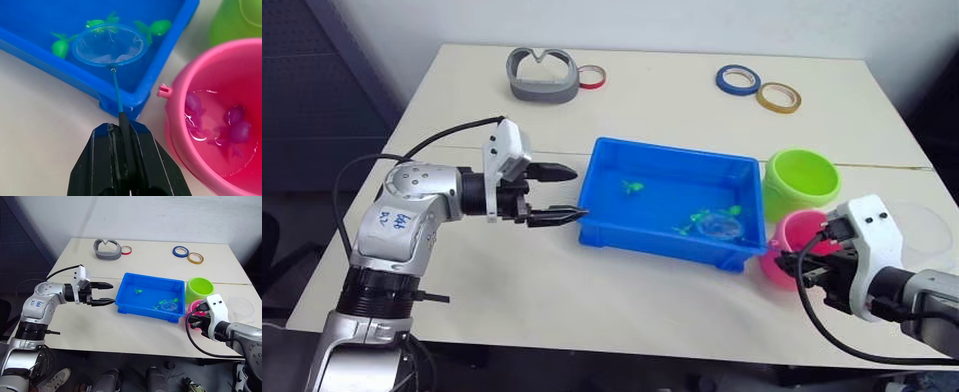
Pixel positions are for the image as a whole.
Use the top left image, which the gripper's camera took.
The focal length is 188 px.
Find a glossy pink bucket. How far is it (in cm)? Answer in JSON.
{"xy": [224, 190], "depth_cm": 11.3}
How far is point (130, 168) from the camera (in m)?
0.064
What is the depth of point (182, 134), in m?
0.120
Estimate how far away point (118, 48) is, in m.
0.199
